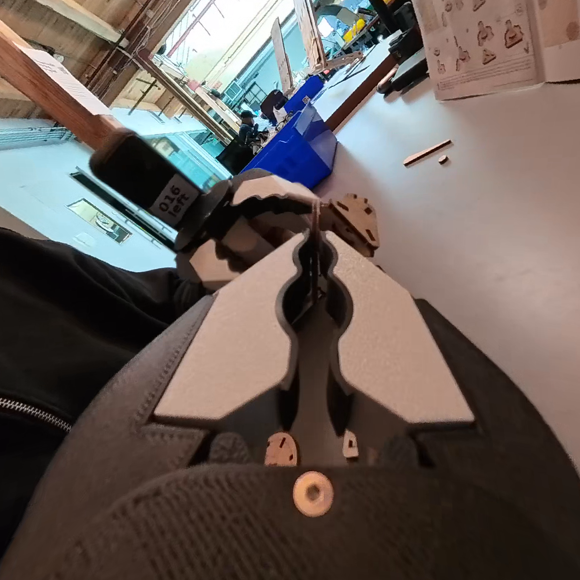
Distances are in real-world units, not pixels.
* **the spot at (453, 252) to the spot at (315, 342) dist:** 5.1 inches.
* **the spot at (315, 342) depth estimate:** 11.1 inches.
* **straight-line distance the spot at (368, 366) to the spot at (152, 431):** 1.8 inches.
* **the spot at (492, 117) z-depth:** 11.0 inches.
